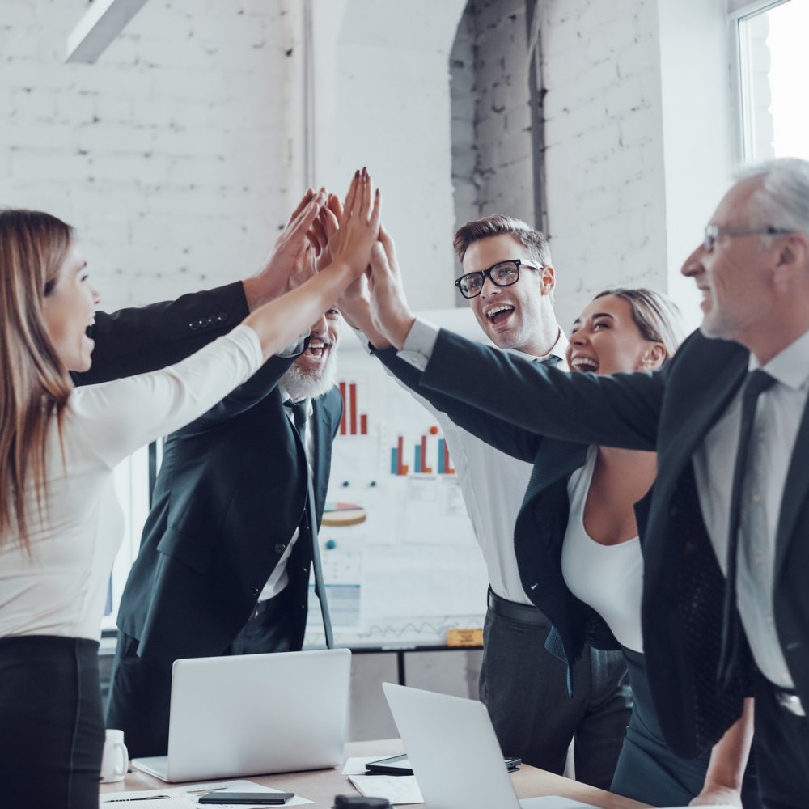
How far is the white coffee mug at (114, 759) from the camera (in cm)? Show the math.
Opposite edges: (119, 730), (112, 782)
Actual size parallel to the image plane ≈ 9.6 cm
Apparent size = sqrt((119 - 112)^2 + (782 - 730)^2) = 52 px
Focal length ≈ 1060 px
Distance from the camera = focal length * actual size / apparent size = 1060 * 9.6 / 52 = 195.7 cm
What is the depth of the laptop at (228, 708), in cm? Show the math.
Opposite edges: (132, 762), (345, 747)
Actual size parallel to the image plane ≈ 38.1 cm
Apparent size = sqrt((345 - 132)^2 + (762 - 747)^2) = 214 px
Distance from the camera = focal length * actual size / apparent size = 1060 * 38.1 / 214 = 188.7 cm
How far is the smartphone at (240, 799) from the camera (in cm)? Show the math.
Opposite edges: (199, 797), (292, 798)
Actual size parallel to the image plane ≈ 15.2 cm
Apparent size = sqrt((292 - 199)^2 + (798 - 797)^2) = 93 px
Distance from the camera = focal length * actual size / apparent size = 1060 * 15.2 / 93 = 173.2 cm
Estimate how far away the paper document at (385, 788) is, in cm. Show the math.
Opposite edges: (355, 788), (421, 791)
Actual size parallel to the image plane ≈ 11.2 cm
Apparent size = sqrt((421 - 355)^2 + (791 - 788)^2) = 66 px
Distance from the camera = focal length * actual size / apparent size = 1060 * 11.2 / 66 = 179.9 cm
